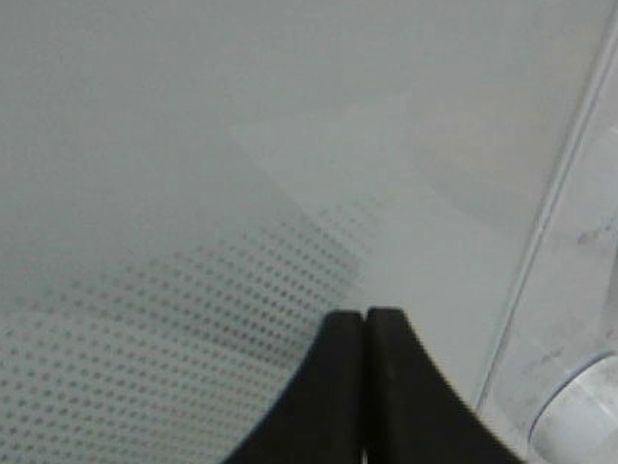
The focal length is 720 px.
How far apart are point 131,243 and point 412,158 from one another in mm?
45

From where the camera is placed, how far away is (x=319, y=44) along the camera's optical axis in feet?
0.296

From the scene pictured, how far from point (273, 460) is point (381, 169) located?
0.048 meters

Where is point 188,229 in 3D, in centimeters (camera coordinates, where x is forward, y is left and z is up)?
(9.6, 1.6, 0.0)

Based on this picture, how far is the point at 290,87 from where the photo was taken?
9.2 centimetres

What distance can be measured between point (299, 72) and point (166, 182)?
22mm

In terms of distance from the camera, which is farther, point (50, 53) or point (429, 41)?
point (429, 41)

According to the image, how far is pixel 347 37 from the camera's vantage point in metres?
0.092

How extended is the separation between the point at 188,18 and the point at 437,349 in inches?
3.74

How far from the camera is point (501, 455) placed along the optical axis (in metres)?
0.076

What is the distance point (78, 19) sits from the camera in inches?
2.90

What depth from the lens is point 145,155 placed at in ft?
0.283

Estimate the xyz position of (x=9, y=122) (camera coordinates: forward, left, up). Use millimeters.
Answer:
(76, 30, 11)

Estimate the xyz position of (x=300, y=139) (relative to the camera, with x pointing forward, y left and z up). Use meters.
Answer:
(0.098, 0.001, 0.013)

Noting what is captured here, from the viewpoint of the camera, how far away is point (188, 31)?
0.080m

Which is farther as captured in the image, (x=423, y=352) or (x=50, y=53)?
(x=423, y=352)

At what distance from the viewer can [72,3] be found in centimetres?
7.3

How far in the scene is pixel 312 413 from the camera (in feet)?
0.283
